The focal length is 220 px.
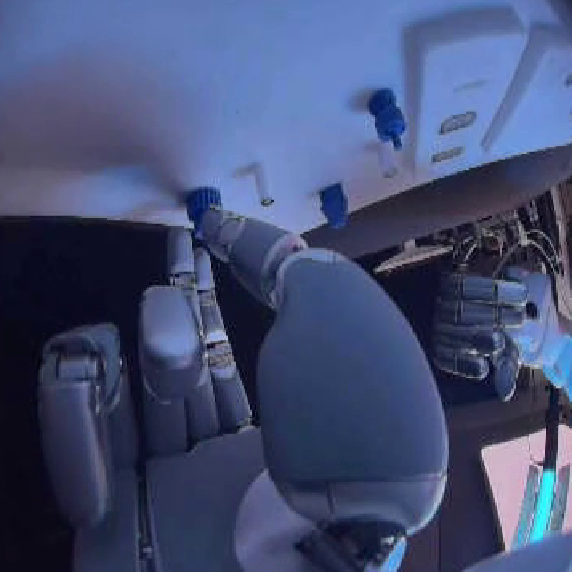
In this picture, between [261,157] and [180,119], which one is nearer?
[180,119]

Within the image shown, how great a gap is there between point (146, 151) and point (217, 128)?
0.105 feet

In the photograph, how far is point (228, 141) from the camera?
91 mm

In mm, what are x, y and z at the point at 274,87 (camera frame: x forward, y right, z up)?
(70, -2, 61)

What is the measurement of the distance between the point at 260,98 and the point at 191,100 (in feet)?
0.09

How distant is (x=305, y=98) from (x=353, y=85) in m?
0.02

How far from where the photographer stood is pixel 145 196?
0.10 m

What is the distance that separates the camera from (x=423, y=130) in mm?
100

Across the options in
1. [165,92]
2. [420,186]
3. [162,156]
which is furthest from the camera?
[420,186]

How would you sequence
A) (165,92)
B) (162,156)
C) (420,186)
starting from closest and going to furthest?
(165,92) < (162,156) < (420,186)

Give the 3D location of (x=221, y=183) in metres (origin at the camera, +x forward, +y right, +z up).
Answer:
(0.121, -0.037, 0.050)

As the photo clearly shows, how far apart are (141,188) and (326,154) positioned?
107 mm

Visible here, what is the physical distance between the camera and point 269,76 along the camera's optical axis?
6.5 centimetres

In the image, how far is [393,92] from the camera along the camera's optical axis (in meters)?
0.08

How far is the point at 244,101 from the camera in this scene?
7.3 centimetres

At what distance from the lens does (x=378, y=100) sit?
0.272 ft

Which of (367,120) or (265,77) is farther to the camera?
(367,120)

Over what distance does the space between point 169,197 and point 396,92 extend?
130 millimetres

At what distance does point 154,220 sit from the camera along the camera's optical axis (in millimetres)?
130

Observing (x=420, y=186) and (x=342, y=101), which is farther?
(x=420, y=186)

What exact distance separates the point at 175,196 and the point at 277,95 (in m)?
0.08

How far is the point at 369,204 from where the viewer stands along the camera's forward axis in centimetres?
22.7

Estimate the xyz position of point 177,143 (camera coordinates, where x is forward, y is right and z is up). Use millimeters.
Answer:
(80, -46, 51)
